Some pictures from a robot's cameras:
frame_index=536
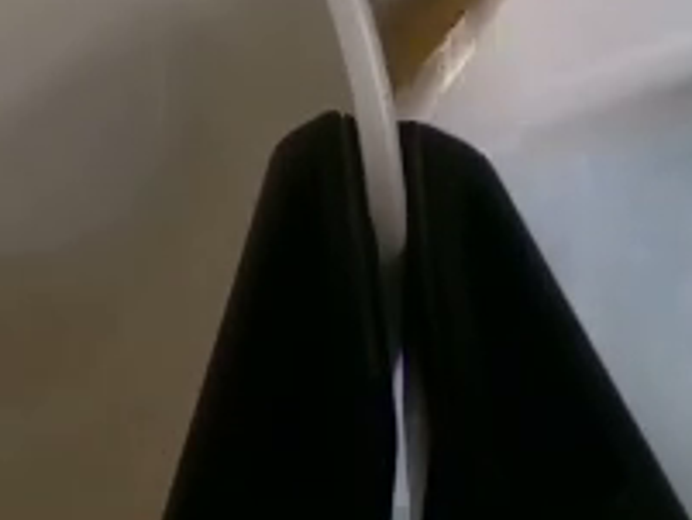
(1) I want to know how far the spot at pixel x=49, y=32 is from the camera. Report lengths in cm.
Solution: Around 17.5 cm.
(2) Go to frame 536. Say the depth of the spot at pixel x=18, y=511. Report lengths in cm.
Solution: Around 16.7 cm.
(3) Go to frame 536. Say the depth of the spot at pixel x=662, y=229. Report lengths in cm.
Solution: Around 62.2 cm.
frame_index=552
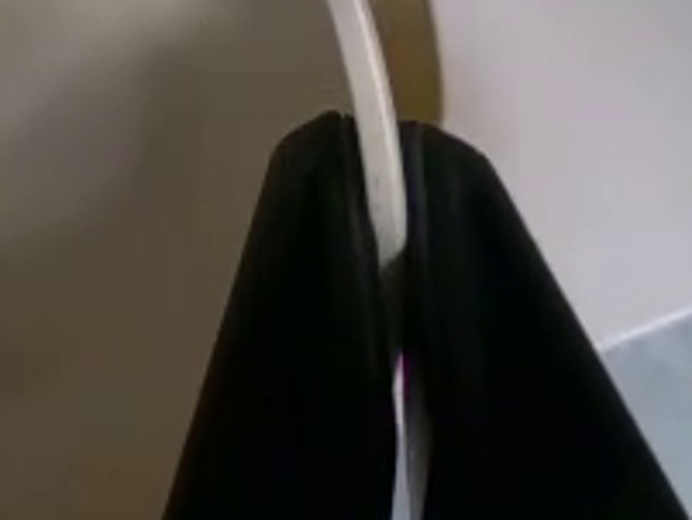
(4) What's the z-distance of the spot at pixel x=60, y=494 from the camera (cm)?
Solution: Around 16.8 cm.
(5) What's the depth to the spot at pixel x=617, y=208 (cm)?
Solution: Around 20.7 cm.
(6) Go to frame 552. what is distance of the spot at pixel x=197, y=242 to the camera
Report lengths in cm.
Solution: Around 16.9 cm.
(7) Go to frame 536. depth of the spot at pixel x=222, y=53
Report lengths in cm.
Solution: Around 16.2 cm.
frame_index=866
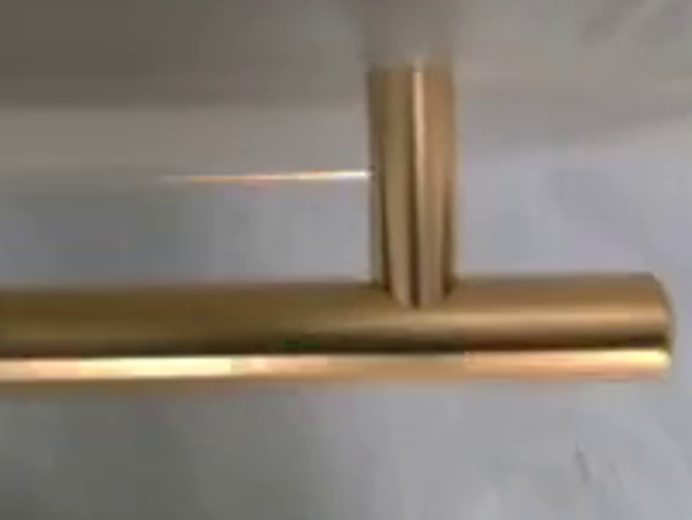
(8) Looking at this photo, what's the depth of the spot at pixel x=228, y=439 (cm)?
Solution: Around 54.0 cm.
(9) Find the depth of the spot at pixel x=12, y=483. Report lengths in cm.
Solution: Around 52.8 cm.
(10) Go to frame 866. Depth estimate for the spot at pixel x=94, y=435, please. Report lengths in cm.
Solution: Around 53.3 cm.
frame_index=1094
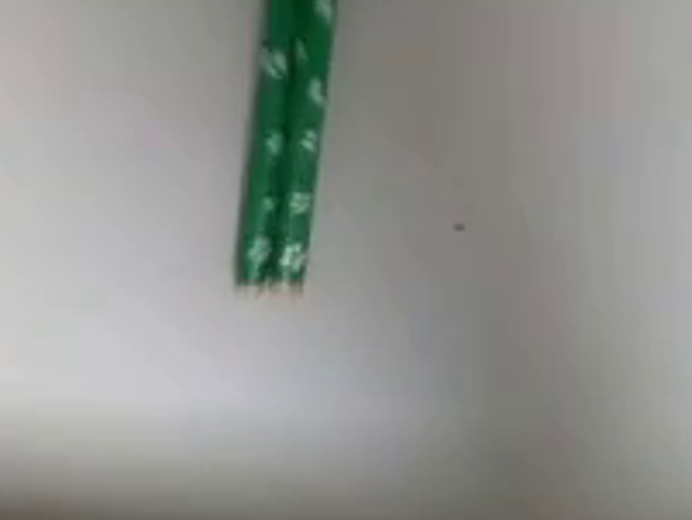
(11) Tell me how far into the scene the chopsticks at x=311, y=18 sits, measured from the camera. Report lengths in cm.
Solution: Around 22.2 cm.
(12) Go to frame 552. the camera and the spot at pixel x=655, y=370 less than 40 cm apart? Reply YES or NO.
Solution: NO.
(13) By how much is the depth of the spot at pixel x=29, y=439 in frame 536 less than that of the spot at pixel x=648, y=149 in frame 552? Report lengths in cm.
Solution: 3.2 cm.
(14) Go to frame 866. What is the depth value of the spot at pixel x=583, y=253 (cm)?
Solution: Around 55.6 cm.
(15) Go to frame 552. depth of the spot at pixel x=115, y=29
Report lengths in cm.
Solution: Around 17.2 cm.
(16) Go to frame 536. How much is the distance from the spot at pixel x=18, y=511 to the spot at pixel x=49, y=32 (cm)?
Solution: Around 7.4 cm.
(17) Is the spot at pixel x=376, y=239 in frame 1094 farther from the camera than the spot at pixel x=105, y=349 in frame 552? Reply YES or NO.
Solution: YES.
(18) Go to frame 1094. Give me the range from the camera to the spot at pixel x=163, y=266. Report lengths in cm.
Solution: Around 24.2 cm.
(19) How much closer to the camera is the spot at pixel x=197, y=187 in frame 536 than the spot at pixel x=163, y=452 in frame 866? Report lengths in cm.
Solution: 36.5 cm.
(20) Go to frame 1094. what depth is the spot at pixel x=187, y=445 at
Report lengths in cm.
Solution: Around 25.5 cm.
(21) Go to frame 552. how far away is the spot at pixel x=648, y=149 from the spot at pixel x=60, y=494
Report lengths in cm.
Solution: Around 11.8 cm.
